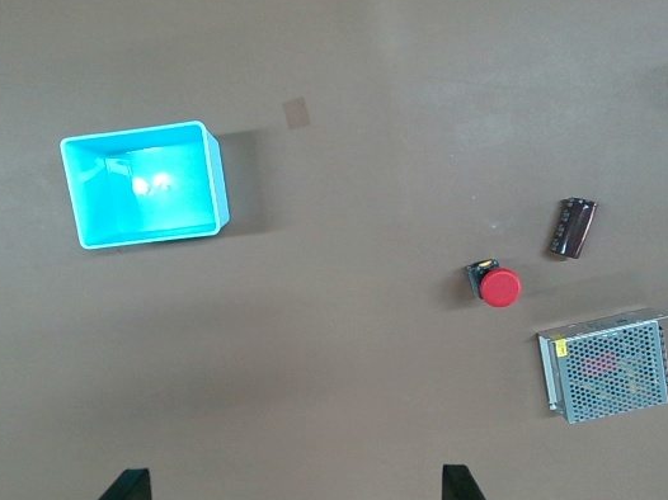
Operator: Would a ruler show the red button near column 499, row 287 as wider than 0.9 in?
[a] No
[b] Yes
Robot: b
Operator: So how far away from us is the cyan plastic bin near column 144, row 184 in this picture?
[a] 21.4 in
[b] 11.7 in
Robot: a
